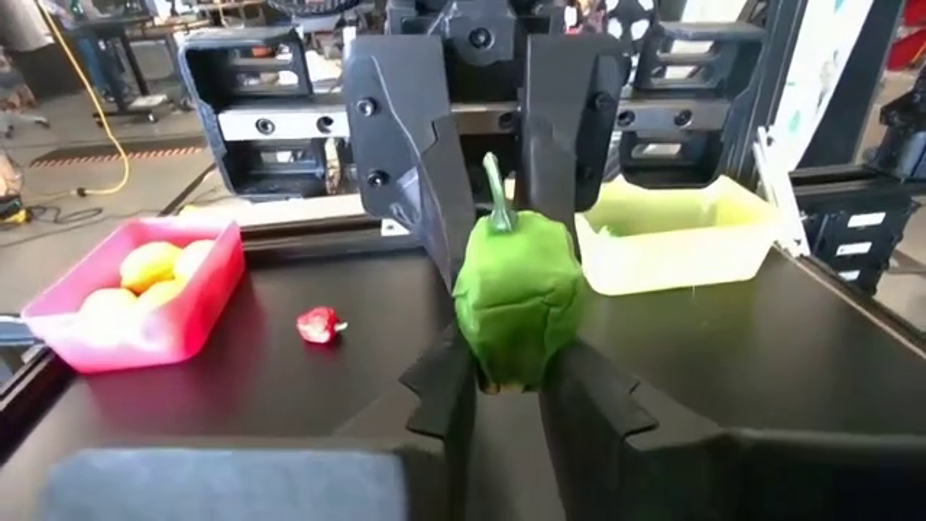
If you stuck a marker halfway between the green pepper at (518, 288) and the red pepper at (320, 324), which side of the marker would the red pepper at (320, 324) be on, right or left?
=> left
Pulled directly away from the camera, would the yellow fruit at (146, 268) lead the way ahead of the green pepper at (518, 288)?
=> yes
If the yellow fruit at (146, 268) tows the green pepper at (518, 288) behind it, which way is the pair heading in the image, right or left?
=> left
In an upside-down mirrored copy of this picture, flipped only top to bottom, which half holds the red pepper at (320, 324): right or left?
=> left
